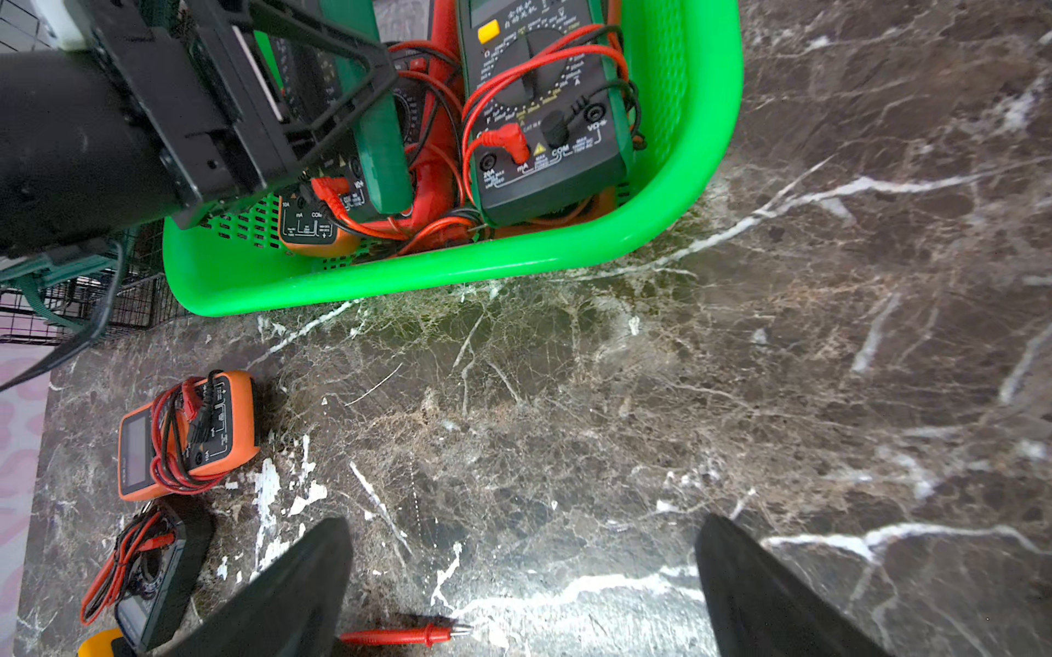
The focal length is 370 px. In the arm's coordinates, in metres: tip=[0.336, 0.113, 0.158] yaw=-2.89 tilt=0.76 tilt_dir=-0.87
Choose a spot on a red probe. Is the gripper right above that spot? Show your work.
Red probe: at (409, 633)
Where the gripper would land: (614, 467)
Error right in the image ~ -0.143 m
Error up in the image ~ -0.110 m
Image right, in the arm's axes = (cos(yaw), sin(yaw)) = (cos(-2.89), sin(-2.89)) = (-0.969, -0.249)
Image up, in the arm's axes = (-sin(yaw), cos(yaw)) = (0.249, -0.969)
Move = error right * image right + error up * image up = -0.143 * (-0.969, -0.249) + (-0.110) * (0.249, -0.969) = (0.111, 0.142) m
New position = tip + move = (0.336, 0.113) + (0.111, 0.142) = (0.447, 0.255) m
Length of the move = sqrt(0.111**2 + 0.142**2) = 0.180 m
Lined up (within 0.02 m)? 0.180 >= 0.02, so no
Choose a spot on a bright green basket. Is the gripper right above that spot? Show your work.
Bright green basket: at (512, 255)
Where the gripper would land: (614, 467)
Error right in the image ~ -0.023 m
Error up in the image ~ 0.093 m
Image right, in the arm's axes = (cos(yaw), sin(yaw)) = (cos(-2.89), sin(-2.89)) = (-0.969, -0.249)
Image up, in the arm's axes = (-sin(yaw), cos(yaw)) = (0.249, -0.969)
Move = error right * image right + error up * image up = -0.023 * (-0.969, -0.249) + 0.093 * (0.249, -0.969) = (0.045, -0.084) m
New position = tip + move = (0.336, 0.113) + (0.045, -0.084) = (0.381, 0.029) m
Length of the move = sqrt(0.045**2 + (-0.084)**2) = 0.095 m
Lined up (within 0.02 m)? 0.095 >= 0.02, so no
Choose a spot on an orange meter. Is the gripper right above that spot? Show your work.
Orange meter: at (181, 432)
Where the gripper would land: (614, 467)
Error right in the image ~ -0.369 m
Error up in the image ~ 0.012 m
Image right, in the arm's axes = (cos(yaw), sin(yaw)) = (cos(-2.89), sin(-2.89)) = (-0.969, -0.249)
Image up, in the arm's axes = (-sin(yaw), cos(yaw)) = (0.249, -0.969)
Move = error right * image right + error up * image up = -0.369 * (-0.969, -0.249) + 0.012 * (0.249, -0.969) = (0.361, 0.080) m
New position = tip + move = (0.336, 0.113) + (0.361, 0.080) = (0.697, 0.193) m
Length of the move = sqrt(0.361**2 + 0.080**2) = 0.370 m
Lined up (within 0.02 m)? 0.370 >= 0.02, so no
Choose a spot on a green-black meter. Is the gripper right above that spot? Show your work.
Green-black meter: at (542, 114)
Where the gripper would land: (614, 467)
Error right in the image ~ -0.012 m
Error up in the image ~ 0.162 m
Image right, in the arm's axes = (cos(yaw), sin(yaw)) = (cos(-2.89), sin(-2.89)) = (-0.969, -0.249)
Image up, in the arm's axes = (-sin(yaw), cos(yaw)) = (0.249, -0.969)
Move = error right * image right + error up * image up = -0.012 * (-0.969, -0.249) + 0.162 * (0.249, -0.969) = (0.052, -0.154) m
New position = tip + move = (0.336, 0.113) + (0.052, -0.154) = (0.388, -0.041) m
Length of the move = sqrt(0.052**2 + (-0.154)**2) = 0.163 m
Lined up (within 0.02 m)? 0.163 >= 0.02, so no
